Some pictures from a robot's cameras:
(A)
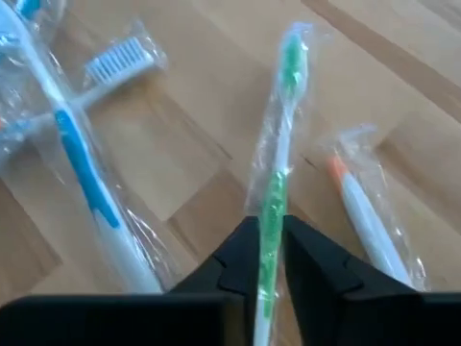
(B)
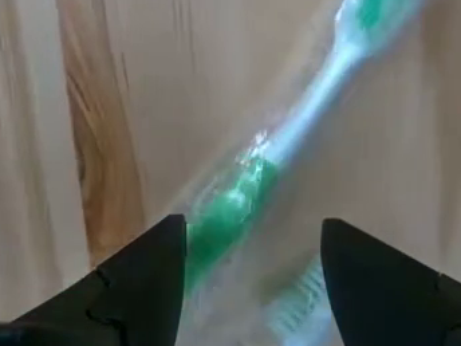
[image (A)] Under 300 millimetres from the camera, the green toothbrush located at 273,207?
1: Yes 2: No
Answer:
1
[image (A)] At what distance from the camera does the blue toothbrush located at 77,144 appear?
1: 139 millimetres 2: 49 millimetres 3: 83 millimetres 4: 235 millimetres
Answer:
1
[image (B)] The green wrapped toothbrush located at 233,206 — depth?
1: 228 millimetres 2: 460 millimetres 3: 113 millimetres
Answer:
3
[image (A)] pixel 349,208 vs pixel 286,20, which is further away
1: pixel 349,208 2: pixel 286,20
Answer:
2
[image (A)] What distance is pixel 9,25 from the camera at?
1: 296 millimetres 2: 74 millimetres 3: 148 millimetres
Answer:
3
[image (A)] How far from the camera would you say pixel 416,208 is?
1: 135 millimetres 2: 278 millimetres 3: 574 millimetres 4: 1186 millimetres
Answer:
1
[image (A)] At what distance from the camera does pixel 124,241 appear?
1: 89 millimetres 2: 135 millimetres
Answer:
2
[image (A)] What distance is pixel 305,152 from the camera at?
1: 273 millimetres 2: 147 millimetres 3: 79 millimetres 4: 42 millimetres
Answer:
2
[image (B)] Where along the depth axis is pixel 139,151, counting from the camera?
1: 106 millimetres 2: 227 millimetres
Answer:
1
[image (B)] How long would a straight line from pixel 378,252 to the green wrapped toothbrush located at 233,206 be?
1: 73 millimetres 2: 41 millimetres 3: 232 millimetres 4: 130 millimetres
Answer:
2
